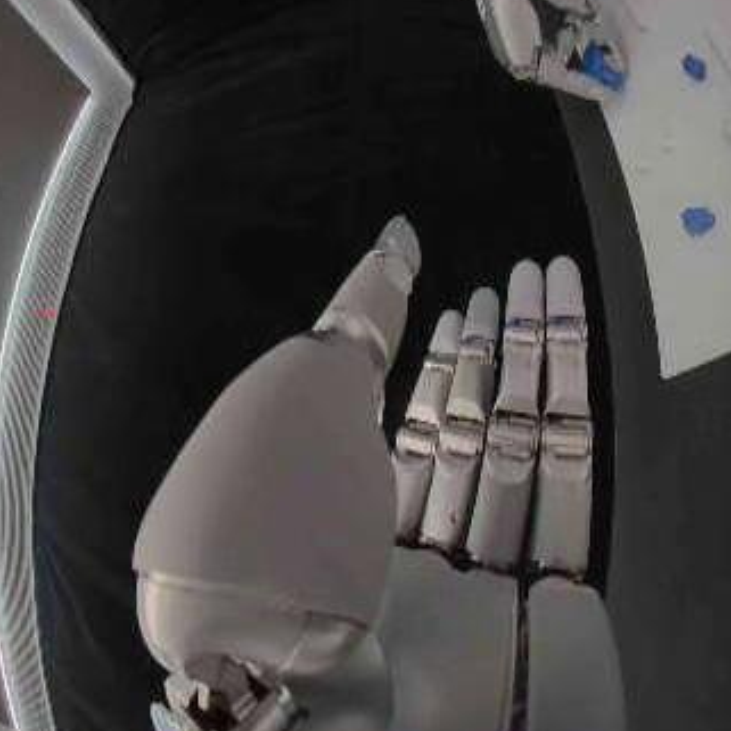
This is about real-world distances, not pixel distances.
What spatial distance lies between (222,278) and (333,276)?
308 millimetres

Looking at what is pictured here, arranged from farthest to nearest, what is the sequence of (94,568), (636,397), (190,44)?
1. (190,44)
2. (94,568)
3. (636,397)

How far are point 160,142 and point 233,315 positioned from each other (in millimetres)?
850

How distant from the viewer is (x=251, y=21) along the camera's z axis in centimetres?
106.9

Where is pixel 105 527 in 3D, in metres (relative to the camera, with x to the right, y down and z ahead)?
(-0.704, 0.357, 0.627)

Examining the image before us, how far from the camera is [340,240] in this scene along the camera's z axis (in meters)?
0.696

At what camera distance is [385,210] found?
27.05 inches

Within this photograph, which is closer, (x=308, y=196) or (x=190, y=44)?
(x=308, y=196)

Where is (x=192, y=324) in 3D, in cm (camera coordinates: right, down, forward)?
(-44.4, -8.5, 72.7)

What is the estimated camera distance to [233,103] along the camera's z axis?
3.037ft

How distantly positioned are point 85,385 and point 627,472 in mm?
1244

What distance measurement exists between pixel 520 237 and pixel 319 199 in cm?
47.6

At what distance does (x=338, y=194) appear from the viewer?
0.728m

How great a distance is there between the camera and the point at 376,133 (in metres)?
0.751

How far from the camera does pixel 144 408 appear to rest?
692 mm

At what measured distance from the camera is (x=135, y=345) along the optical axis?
2.447 feet

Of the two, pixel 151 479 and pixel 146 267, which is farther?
pixel 146 267

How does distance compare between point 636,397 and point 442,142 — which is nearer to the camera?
point 636,397

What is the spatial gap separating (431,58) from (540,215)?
0.592 meters

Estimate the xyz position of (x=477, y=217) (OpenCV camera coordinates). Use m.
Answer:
(0.245, -0.258, 0.630)

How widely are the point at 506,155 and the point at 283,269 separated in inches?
22.88

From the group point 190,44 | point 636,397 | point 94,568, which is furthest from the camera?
point 190,44

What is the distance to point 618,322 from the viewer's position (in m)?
0.259
